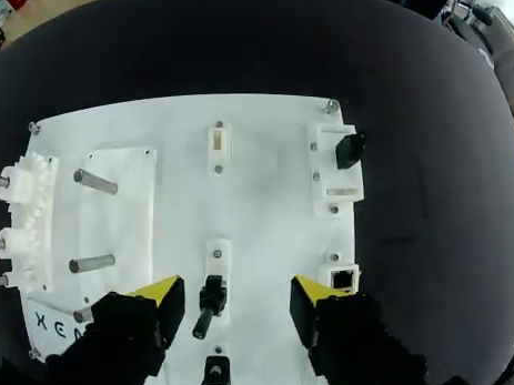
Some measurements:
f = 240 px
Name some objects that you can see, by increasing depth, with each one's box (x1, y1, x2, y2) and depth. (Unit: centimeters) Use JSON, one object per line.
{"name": "metal peg", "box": [73, 306, 93, 324], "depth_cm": 9.4}
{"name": "metal peg", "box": [69, 254, 115, 274], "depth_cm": 9.9}
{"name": "metal peg", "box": [73, 169, 118, 195], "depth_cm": 10.5}
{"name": "black toggle switch", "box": [335, 132, 366, 170], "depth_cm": 11.6}

